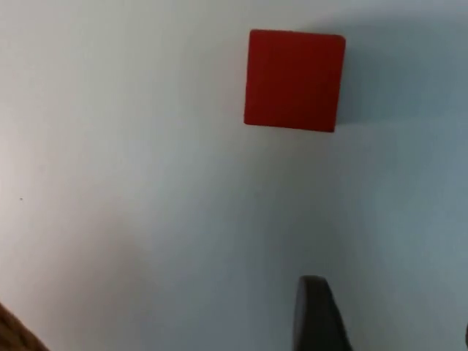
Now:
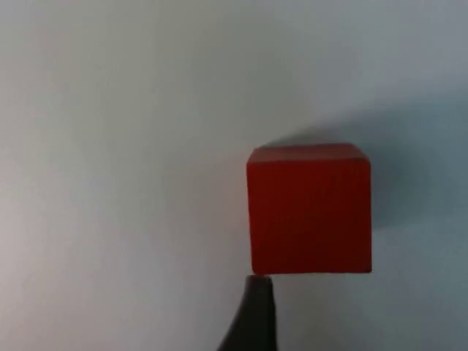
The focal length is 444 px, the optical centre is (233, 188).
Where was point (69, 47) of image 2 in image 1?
out of view
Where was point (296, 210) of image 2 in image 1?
[283, 73]
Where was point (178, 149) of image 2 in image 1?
[202, 35]
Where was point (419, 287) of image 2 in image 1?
[378, 175]
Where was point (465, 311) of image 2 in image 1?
[413, 200]
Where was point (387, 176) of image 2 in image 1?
[367, 78]
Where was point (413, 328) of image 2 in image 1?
[368, 209]
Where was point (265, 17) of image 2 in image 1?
out of view
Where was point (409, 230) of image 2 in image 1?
[378, 126]
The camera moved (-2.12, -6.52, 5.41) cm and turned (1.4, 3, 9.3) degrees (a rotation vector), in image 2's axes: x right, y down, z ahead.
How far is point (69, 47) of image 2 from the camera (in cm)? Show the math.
Match in image 1: out of view, so can't triangulate
Depth by eye ≈ 23.4 cm
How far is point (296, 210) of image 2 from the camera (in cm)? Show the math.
Match in image 1: (283, 73)
Lens distortion: small
Corrected for the turn = (283, 73) rotated by (-1.4, -3, -9.3) degrees = (241, 80)
Disparity in y = 80 − 210 = -130 px
Pixels from centre = 80 − 188 = -108 px
Depth = (focal length × move down − pixels from centre × move ahead) ÷ disparity = (444 × (-6.52) − (-108) × 5.41) ÷ (-130) = (-2894.88 − (-584.28)) ÷ (-130) = -2310.6 ÷ (-130) = 17.8 cm
